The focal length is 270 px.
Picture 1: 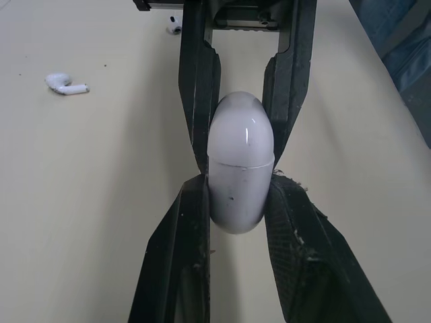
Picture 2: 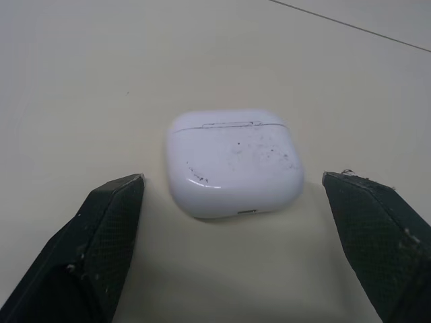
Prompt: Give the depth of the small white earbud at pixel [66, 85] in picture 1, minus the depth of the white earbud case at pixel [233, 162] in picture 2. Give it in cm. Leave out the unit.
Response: 11.1

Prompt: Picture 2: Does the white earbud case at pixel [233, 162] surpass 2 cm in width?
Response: Yep.

